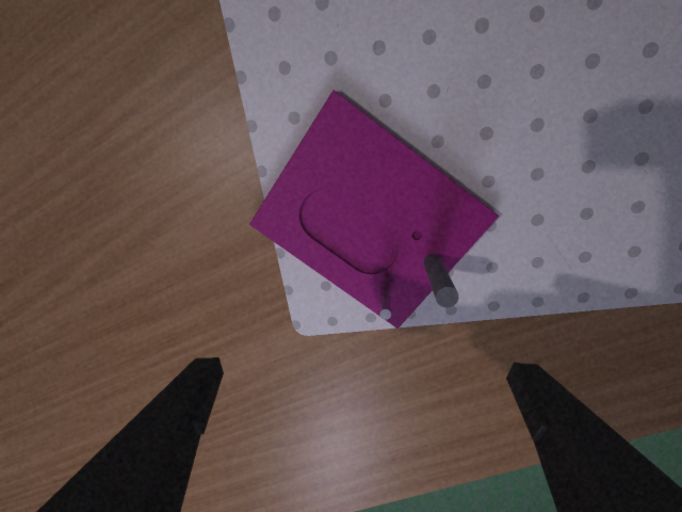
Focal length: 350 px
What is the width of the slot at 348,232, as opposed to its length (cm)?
4 centimeters
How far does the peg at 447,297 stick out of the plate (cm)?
6 centimeters
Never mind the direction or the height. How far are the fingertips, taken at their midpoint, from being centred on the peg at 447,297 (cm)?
4 centimeters
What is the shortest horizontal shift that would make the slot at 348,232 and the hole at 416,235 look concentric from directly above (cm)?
5 centimeters
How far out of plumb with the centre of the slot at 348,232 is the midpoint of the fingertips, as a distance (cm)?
3 centimeters
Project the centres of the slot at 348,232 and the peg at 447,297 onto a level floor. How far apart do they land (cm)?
6 centimeters
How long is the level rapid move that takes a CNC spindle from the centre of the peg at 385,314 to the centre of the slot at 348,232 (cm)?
5 centimeters
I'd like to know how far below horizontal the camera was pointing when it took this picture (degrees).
71 deg
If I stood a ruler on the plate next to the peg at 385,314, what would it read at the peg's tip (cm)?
3 centimeters
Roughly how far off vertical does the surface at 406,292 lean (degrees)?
90 deg
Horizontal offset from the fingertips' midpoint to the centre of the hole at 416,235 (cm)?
3 centimeters
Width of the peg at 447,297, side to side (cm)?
1 centimeter
